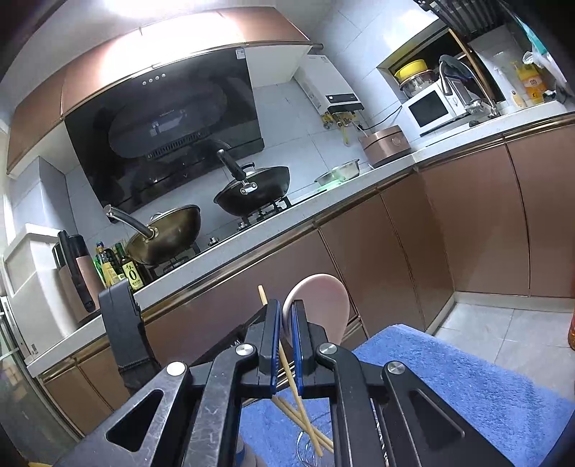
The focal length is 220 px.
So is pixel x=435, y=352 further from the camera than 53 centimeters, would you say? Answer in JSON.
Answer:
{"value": false}
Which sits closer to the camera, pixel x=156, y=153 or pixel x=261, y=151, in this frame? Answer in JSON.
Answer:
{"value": "pixel x=156, y=153"}
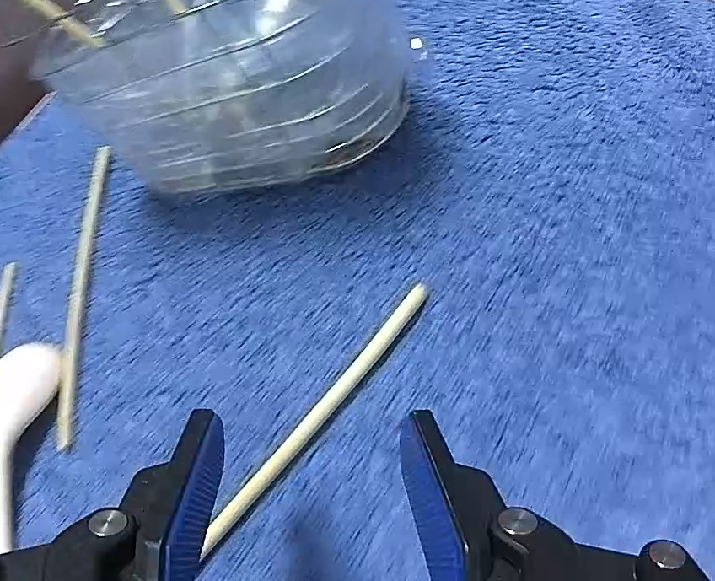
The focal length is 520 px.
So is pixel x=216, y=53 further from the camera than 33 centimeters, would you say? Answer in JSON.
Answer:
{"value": false}
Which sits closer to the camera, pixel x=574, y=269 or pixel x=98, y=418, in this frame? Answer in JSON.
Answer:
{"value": "pixel x=574, y=269"}
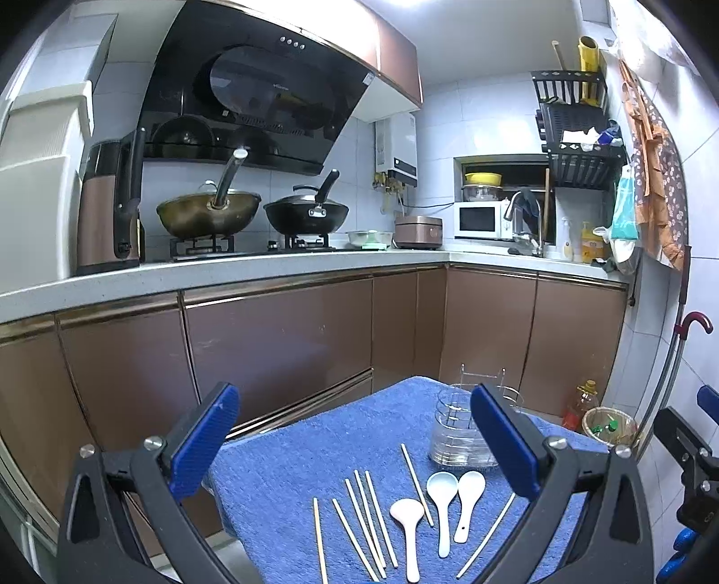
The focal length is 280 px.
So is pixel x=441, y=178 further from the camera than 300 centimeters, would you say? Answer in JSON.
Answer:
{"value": false}
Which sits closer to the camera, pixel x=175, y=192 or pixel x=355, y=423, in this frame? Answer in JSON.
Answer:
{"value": "pixel x=355, y=423"}
